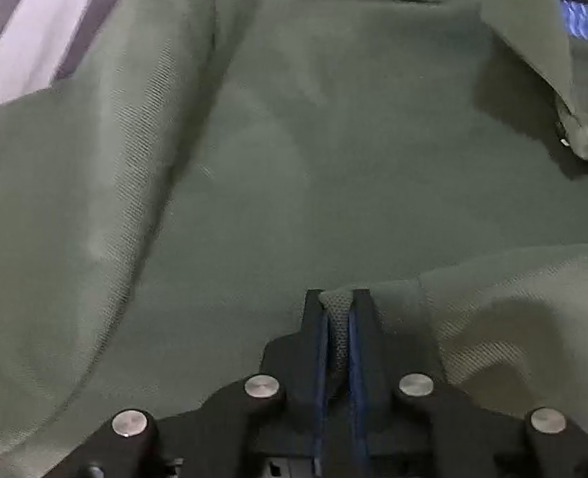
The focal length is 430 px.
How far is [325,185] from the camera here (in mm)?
134

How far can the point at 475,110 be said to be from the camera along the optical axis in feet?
0.48

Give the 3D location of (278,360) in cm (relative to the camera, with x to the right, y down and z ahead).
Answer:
(-0.4, 2.6, 8.9)

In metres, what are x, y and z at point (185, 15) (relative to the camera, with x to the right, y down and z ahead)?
(-0.044, -0.083, 0.144)

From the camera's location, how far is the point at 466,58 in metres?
0.15

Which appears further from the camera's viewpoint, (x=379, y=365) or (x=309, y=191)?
(x=309, y=191)

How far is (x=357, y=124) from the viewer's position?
0.465 feet

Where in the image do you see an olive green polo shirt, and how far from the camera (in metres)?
[348, 121], 0.142 metres

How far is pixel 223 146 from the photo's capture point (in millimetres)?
141

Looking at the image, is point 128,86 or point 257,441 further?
point 128,86

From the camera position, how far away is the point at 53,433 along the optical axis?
0.11m

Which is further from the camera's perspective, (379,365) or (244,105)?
(244,105)

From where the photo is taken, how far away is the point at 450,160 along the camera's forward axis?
0.14 meters

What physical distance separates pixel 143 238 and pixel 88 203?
26 millimetres

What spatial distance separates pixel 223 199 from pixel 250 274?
0.03m

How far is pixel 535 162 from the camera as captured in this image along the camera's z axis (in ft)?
0.45

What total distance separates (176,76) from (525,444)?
0.14 m

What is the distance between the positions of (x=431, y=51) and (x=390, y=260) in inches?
3.52
